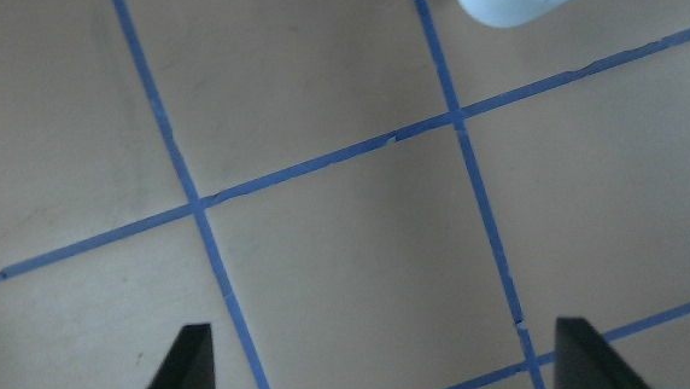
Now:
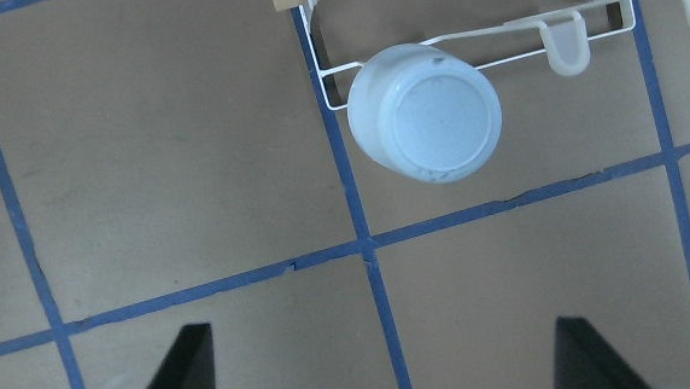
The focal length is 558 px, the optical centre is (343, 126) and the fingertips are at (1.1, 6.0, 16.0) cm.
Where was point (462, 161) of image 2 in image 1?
out of view
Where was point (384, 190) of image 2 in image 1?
[471, 66]
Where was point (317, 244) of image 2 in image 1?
[415, 117]
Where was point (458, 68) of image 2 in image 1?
out of view
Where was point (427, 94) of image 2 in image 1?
out of view
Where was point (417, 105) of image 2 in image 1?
out of view
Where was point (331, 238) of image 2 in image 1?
[426, 111]
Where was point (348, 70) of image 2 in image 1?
out of view
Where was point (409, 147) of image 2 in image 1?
out of view
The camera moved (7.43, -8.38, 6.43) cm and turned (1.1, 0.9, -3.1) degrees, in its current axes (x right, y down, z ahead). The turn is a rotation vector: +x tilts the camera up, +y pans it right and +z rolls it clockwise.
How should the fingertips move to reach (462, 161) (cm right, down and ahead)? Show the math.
Same point in image 1: out of view, so can't triangulate
Estimated depth ≈ 25.6 cm
Right of the camera = (x - centre x) × depth / focal length = (462 - 343) × 25.6 / 558 = 5.5 cm
Down from the camera = (y - centre y) × depth / focal length = (161 - 126) × 25.6 / 558 = 1.6 cm
From the fingertips = (right, down, depth) - fingertips = (5.5, 1.6, 25.6) - (1.1, 6.0, 16.0) = (4.4, -4.4, 9.6) cm
Between the fingers? no
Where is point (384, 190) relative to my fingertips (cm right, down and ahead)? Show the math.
Same point in image 1: (471, 66)
Lens distortion: small
Corrected for the turn = (471, 66) rotated by (-1.1, -0.9, 3.1) degrees = (464, 84)
Shift in y = 84 - 190 = -106 px
Pixels from centre = 84 - 126 = -42 px
Depth = (focal length × move down - pixels from centre × move ahead) / shift = (558 × (-8.38) - (-42) × 6.43) / (-106) = (-4676.04 - (-270.06)) / (-106) = -4405.98 / (-106) = 41.6 cm
Right of the camera = (x - centre x) × depth / focal length = (384 - 343) × 41.6 / 558 = 3.1 cm
Down from the camera = (y - centre y) × depth / focal length = (190 - 126) × 41.6 / 558 = 4.8 cm
From the fingertips = (right, down, depth) - fingertips = (3.1, 4.8, 41.6) - (1.1, 6.0, 16.0) = (2.0, -1.2, 25.6) cm
Between the fingers? no
